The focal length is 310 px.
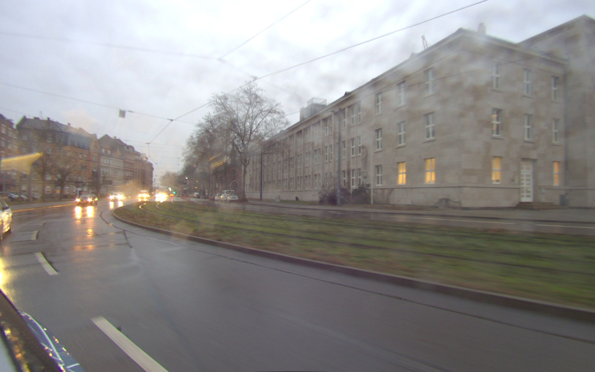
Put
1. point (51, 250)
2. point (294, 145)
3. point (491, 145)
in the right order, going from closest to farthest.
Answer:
point (51, 250) < point (491, 145) < point (294, 145)

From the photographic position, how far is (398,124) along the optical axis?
28096mm

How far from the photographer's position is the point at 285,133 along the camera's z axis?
55475 mm

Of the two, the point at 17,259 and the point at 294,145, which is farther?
the point at 294,145

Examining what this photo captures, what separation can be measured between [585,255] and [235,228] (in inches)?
401

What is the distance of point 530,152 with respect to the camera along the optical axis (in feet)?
79.8

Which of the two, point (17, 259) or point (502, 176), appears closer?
point (17, 259)

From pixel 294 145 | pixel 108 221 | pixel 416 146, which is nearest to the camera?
pixel 108 221

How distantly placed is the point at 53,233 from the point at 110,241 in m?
3.97

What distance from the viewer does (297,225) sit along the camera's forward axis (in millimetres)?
13139

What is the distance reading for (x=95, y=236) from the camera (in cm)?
1045

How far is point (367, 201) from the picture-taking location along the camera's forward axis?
28066 mm

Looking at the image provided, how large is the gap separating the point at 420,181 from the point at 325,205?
29.8 feet

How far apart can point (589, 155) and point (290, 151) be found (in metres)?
38.1

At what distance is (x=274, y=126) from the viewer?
47.4 metres

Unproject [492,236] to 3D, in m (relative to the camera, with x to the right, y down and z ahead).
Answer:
(6.43, 1.60, 9.95)

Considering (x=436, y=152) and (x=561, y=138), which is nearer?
(x=436, y=152)

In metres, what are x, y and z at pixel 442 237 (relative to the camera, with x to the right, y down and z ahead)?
(4.63, 1.59, 9.59)

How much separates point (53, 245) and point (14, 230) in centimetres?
623

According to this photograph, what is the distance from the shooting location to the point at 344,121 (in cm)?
3772

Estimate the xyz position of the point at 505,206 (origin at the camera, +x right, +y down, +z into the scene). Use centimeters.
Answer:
(1586, 154, 2302)

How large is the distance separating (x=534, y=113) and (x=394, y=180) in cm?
1176

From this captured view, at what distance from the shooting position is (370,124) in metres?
31.8
